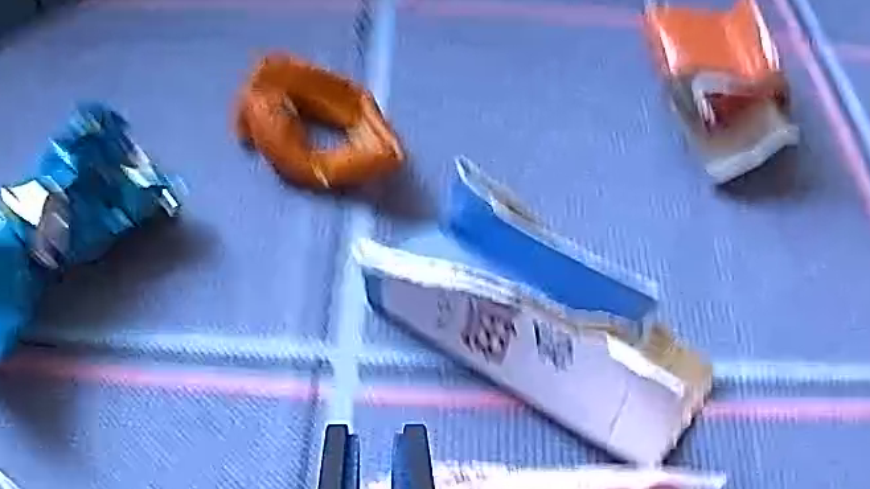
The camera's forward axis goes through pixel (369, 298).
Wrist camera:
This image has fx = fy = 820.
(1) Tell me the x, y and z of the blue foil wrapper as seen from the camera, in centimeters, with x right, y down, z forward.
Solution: (-7.2, -1.8, 20.1)
